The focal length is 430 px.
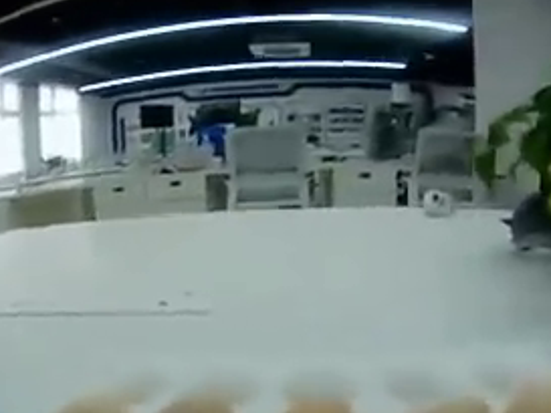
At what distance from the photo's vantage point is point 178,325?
0.363m

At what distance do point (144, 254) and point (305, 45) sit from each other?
5814 mm

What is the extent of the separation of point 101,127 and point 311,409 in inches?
273.57

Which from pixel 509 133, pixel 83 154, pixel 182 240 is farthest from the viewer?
pixel 83 154

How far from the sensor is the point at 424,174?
248.5cm

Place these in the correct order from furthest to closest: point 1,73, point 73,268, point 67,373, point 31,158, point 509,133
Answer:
point 31,158 > point 1,73 > point 73,268 > point 509,133 > point 67,373

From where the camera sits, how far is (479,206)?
2513 millimetres

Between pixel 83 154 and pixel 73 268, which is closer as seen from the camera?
pixel 73 268

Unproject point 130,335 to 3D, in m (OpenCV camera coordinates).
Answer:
(-0.131, 0.109, 0.347)

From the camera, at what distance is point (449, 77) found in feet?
19.915

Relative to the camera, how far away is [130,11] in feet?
13.995

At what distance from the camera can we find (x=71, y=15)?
13.030ft

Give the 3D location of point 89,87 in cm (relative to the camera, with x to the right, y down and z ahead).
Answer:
(-291.9, -199.4, 610.9)

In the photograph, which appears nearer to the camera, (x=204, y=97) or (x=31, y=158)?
(x=31, y=158)

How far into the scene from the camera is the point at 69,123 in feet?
20.044

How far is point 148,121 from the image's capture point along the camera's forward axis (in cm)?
551.1

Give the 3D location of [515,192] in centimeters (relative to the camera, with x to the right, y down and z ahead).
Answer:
(156.9, -15.6, 249.3)

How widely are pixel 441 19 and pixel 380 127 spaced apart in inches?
95.52

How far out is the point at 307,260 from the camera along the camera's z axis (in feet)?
1.808

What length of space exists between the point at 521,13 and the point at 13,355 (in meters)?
3.368

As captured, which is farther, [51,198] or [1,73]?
[1,73]

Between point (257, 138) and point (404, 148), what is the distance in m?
1.293

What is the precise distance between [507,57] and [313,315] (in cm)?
324.3
